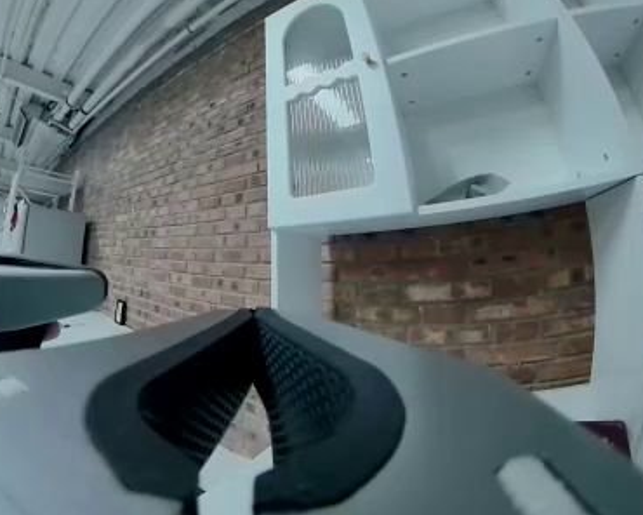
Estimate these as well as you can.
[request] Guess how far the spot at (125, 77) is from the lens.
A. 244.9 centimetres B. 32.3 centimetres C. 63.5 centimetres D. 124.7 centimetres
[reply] D
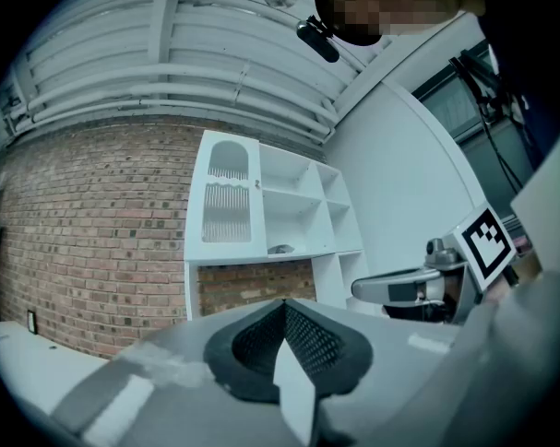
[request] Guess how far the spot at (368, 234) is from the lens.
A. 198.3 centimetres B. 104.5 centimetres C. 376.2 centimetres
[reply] B
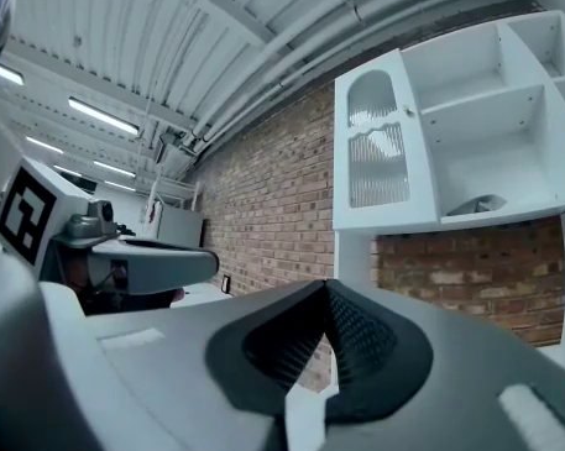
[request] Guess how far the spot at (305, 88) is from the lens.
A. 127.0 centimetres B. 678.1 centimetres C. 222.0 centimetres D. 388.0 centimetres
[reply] A
